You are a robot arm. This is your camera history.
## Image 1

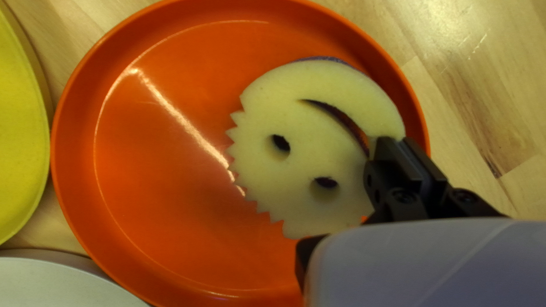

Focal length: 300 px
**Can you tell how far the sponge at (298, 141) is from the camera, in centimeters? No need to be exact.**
Depth: 16 centimeters.

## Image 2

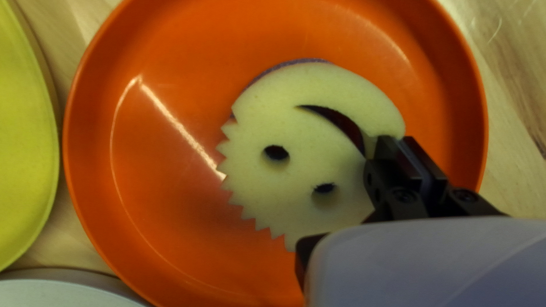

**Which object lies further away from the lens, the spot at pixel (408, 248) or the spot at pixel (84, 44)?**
the spot at pixel (84, 44)

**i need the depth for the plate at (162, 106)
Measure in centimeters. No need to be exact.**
Maybe 18 centimeters.

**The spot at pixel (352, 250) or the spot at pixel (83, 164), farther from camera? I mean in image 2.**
The farther one is the spot at pixel (83, 164).

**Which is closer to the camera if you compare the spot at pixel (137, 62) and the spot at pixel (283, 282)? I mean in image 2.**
The spot at pixel (137, 62) is the nearer one.

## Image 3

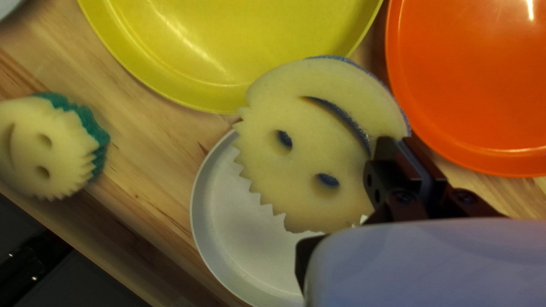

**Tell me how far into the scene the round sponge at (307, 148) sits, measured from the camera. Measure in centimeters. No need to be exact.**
Looks like 16 centimeters.

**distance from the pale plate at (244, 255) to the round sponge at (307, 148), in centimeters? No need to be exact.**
Just about 23 centimeters.

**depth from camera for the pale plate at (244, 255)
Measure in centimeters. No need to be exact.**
Depth: 35 centimeters.

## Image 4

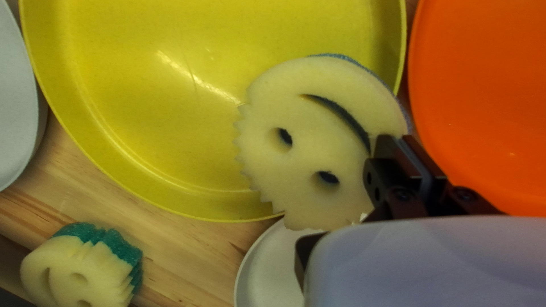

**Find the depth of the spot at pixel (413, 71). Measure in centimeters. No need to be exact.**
Its depth is about 19 centimeters.

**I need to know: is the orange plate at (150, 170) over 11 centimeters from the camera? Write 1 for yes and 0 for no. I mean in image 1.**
1

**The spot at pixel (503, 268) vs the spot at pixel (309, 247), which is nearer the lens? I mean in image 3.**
The closer one is the spot at pixel (503, 268).

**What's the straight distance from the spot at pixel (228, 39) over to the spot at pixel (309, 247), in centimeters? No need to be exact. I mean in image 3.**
About 22 centimeters, straight-line.

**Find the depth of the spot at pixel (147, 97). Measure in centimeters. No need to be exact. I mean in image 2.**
I'd estimate 18 centimeters.

